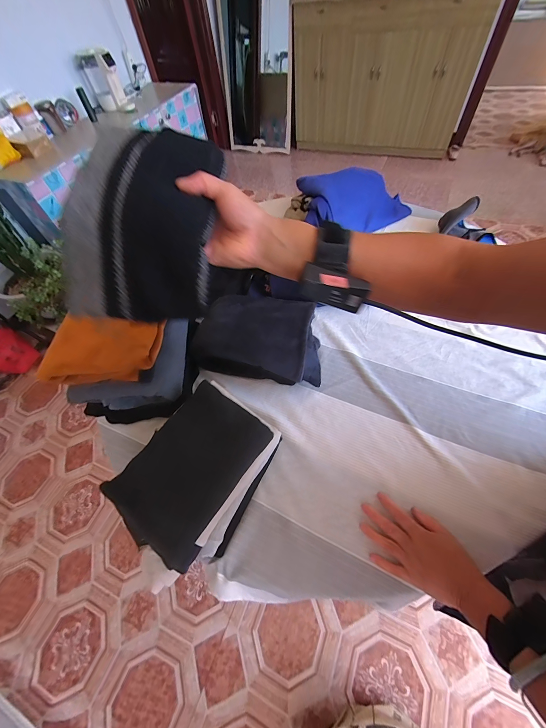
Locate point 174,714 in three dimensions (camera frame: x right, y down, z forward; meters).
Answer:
(-0.297, 1.063, 0.839)

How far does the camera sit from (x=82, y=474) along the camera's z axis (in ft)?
4.081

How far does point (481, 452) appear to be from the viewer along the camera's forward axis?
46.7cm

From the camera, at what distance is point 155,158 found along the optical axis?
11.05 inches

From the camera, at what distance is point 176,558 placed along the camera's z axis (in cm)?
35.2

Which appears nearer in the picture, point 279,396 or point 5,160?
point 279,396

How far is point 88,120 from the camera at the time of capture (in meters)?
1.772

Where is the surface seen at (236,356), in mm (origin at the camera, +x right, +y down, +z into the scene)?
(-69, -15, 530)

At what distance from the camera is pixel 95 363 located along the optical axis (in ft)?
1.291

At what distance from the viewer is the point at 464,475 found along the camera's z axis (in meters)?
0.449

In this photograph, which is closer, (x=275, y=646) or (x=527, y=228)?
(x=275, y=646)

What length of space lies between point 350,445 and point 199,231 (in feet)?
1.370

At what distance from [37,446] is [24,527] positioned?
36.5 cm

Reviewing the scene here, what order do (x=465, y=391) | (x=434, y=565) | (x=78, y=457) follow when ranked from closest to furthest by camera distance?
(x=434, y=565), (x=465, y=391), (x=78, y=457)

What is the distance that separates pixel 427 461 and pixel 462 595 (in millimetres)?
174

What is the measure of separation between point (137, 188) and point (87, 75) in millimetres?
2442

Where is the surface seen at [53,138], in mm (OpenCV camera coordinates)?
(-1300, -1336, 1635)

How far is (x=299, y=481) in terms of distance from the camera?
0.474m

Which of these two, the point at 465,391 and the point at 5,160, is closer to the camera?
the point at 465,391

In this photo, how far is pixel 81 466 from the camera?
4.148 ft

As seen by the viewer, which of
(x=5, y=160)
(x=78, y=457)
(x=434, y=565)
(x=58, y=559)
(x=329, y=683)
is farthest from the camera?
(x=5, y=160)

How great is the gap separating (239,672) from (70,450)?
111.7 cm

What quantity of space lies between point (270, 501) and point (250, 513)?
3.7 cm
